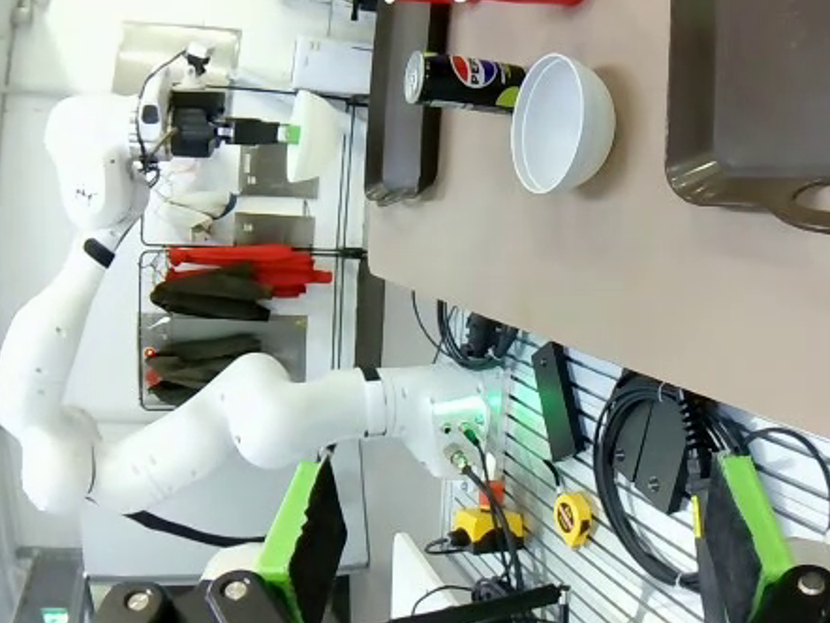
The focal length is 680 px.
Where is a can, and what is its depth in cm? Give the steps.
Position in the image: (440, 79)
Edges: (460, 108), (466, 58)
Span in the image = sqrt((466 - 460)^2 + (108 - 58)^2) = 50 px
Actual span ≈ 4.9 cm
Depth = focal length * actual span / span in the image = 680 * 4.9 / 50 = 66.6 cm
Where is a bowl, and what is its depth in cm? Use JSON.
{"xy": [556, 87], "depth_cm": 56.1}
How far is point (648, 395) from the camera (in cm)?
67.6
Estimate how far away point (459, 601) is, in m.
1.029
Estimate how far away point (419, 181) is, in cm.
87.5
